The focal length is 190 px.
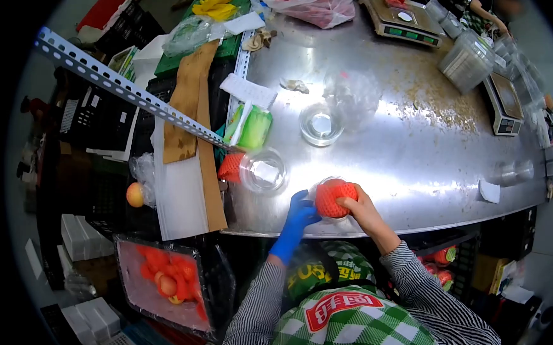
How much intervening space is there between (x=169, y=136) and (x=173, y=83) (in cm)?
24.9

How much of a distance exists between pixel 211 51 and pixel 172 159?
37.8cm

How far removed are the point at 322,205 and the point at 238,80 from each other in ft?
1.505

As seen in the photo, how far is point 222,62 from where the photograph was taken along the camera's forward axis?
0.563m

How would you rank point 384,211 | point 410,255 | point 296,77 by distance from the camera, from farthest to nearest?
1. point 296,77
2. point 384,211
3. point 410,255

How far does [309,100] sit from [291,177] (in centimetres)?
25.5

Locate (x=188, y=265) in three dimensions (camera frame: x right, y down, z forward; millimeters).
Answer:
(-349, 355, 626)

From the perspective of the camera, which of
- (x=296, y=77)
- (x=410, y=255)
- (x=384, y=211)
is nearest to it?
(x=410, y=255)

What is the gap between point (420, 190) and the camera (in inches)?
19.14

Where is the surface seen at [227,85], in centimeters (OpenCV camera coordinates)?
(-15.9, -27.1, 54.7)

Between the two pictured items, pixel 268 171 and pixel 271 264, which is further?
pixel 268 171

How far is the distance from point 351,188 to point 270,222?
0.256 meters

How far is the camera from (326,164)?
1.780 ft

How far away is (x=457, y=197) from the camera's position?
453 mm

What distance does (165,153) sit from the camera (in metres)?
0.521

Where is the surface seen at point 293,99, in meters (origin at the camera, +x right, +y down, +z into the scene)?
(0.050, -0.231, 0.583)

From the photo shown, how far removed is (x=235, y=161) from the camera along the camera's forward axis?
0.520m

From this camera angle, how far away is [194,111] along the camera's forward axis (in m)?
0.504

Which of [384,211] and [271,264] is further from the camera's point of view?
[384,211]

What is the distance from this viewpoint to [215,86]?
1.824 ft

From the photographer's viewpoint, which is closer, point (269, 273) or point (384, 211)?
point (269, 273)

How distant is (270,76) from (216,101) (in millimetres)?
202

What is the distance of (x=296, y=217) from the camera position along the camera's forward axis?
1.286ft
